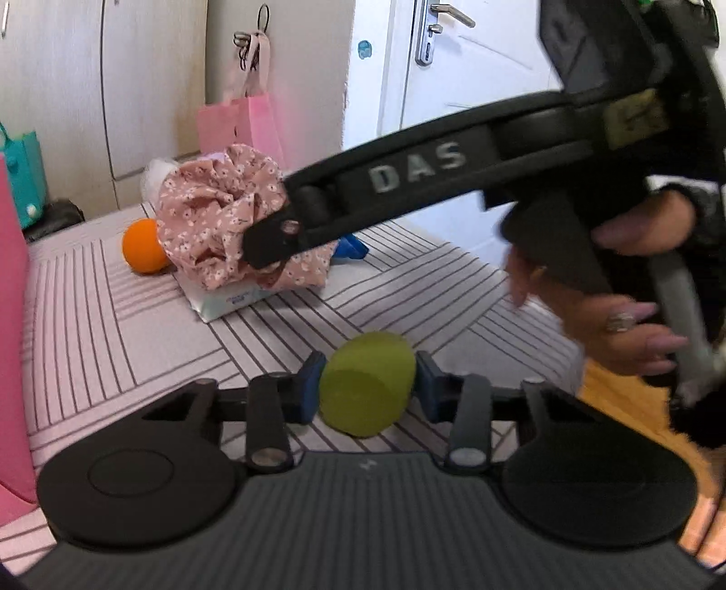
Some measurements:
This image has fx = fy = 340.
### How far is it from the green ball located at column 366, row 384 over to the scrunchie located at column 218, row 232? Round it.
That's roughly 0.10 meters.

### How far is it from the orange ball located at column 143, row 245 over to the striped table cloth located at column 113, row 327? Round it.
That's roughly 0.06 meters.

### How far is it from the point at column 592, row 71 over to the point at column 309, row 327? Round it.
That's roughly 0.19 meters.

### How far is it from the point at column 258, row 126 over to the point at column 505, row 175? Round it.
That's roughly 0.69 meters.

